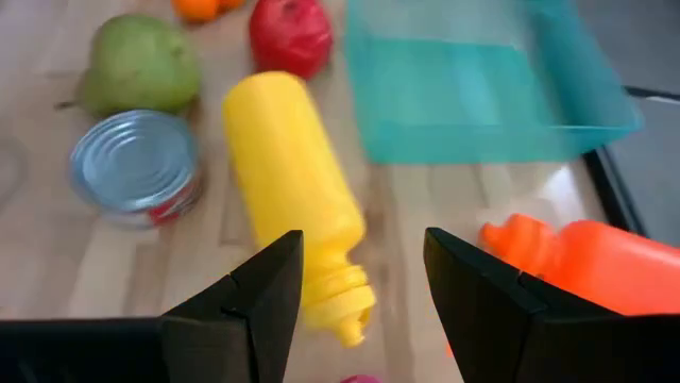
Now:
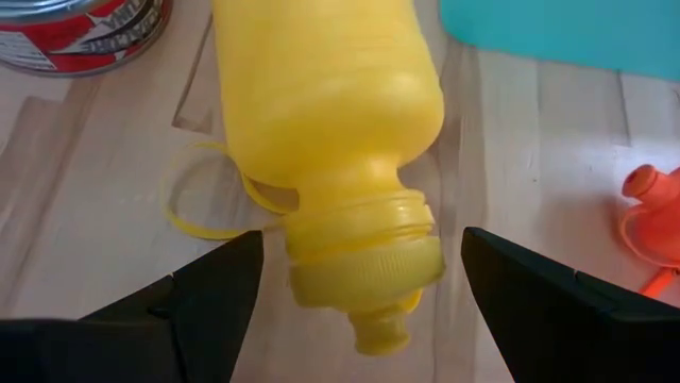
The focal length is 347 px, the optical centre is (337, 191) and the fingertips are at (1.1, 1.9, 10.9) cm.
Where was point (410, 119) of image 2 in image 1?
[346, 235]
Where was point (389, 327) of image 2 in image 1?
[353, 332]
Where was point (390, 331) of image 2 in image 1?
[354, 334]
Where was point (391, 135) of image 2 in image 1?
[338, 243]
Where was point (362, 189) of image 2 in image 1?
[330, 268]
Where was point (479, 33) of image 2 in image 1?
[389, 158]
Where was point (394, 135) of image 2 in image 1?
[340, 243]
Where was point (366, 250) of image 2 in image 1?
[337, 297]
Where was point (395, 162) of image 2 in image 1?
[344, 254]
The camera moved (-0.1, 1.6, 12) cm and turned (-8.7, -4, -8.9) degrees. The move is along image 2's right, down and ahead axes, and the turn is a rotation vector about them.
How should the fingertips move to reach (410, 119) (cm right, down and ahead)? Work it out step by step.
Same point in image 1: (346, 235)
Lens distortion: small
With the camera's turn undone = (346, 235) rotated by (8.7, 4, 8.9) degrees = (367, 185)
Disparity in y = 185 - 119 = 66 px
Pixels from centre = 185 - 191 = -6 px
Depth = (focal length * move down - pixels from centre * move ahead) / disparity = (347 * 1.6 - (-6) * 12) / 66 = (555.2 - (-72)) / 66 = 627.2 / 66 = 9.5 cm
Right of the camera = (x - centre x) * depth / focal length = (410 - 337) * 9.5 / 347 = 2.0 cm
Down from the camera = (y - centre y) * depth / focal length = (119 - 191) * 9.5 / 347 = -2.0 cm
Offset = (right, down, depth) - fingertips = (2.0, -2.0, 9.5) - (1.1, 1.9, 10.9) = (0.9, -3.9, -1.4) cm
Between the fingers? no
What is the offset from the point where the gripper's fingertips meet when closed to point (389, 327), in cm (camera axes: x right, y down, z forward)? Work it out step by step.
Same point in image 1: (353, 332)
Lens distortion: small
With the camera's turn undone = (353, 332) rotated by (8.7, 4, 8.9) degrees = (359, 277)
Disparity in y = 277 - 327 = -50 px
Pixels from centre = 277 - 191 = 86 px
Depth = (focal length * move down - pixels from centre * move ahead) / disparity = (347 * 1.6 - 86 * 12) / (-50) = (555.2 - 1032) / (-50) = -476.8 / (-50) = 9.5 cm
Right of the camera = (x - centre x) * depth / focal length = (389 - 337) * 9.5 / 347 = 1.4 cm
Down from the camera = (y - centre y) * depth / focal length = (327 - 191) * 9.5 / 347 = 3.7 cm
Offset = (right, down, depth) - fingertips = (1.4, 3.7, 9.5) - (1.1, 1.9, 10.9) = (0.3, 1.8, -1.4) cm
Between the fingers? maybe
